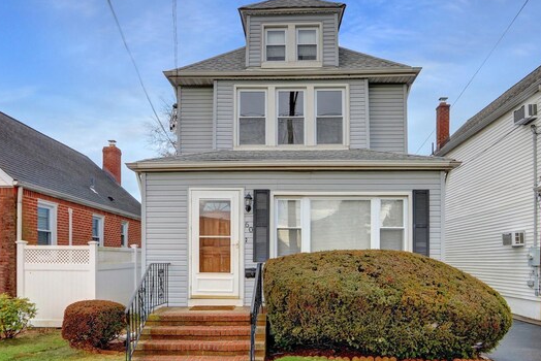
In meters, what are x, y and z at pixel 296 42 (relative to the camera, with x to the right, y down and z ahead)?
(0.66, -3.44, 10.20)

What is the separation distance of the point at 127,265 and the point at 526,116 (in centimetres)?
1152

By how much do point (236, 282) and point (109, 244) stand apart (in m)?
8.82

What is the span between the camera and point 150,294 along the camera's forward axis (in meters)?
7.60

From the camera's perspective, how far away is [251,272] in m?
8.09

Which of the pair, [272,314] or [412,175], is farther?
[412,175]

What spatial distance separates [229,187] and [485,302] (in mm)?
5082

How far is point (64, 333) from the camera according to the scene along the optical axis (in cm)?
720

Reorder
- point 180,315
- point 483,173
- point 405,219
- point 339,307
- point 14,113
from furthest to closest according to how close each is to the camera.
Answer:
point 14,113 > point 483,173 > point 405,219 > point 180,315 > point 339,307

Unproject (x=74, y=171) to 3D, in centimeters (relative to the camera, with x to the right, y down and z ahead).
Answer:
(-726, -32, 1538)

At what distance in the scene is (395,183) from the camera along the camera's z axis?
8263mm

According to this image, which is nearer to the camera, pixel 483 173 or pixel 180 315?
pixel 180 315

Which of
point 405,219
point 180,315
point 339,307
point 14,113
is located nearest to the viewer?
point 339,307

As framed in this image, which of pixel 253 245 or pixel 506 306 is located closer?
pixel 506 306

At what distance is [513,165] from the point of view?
11.9 meters

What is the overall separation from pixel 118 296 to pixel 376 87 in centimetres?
832

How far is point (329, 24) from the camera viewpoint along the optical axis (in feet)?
33.3

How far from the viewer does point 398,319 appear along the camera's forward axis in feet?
18.8

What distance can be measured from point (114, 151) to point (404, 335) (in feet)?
59.1

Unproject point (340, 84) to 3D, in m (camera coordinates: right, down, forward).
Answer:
(1.67, -2.31, 9.74)

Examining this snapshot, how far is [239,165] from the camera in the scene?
8.28 m

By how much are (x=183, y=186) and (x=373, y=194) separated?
3.94 meters

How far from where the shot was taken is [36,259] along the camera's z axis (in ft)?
30.7
